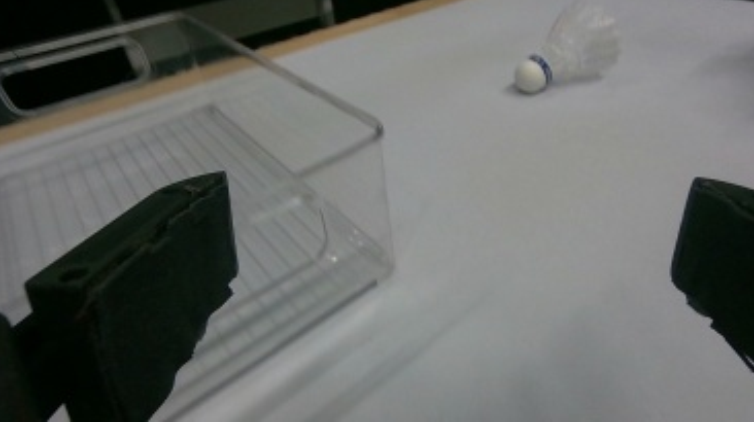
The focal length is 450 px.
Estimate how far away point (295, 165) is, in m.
0.273
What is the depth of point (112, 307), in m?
0.058
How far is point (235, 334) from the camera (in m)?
0.179
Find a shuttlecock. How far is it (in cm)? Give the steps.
Pixel: (571, 50)
Edge pixels: (548, 39), (591, 74)
Span in pixels = √((591 − 548)² + (74 − 39)²) = 55 px
Actual span ≈ 4.6 cm
Distance from the camera = focal length × actual span ÷ span in pixels = 450 × 4.6 ÷ 55 = 37.6 cm
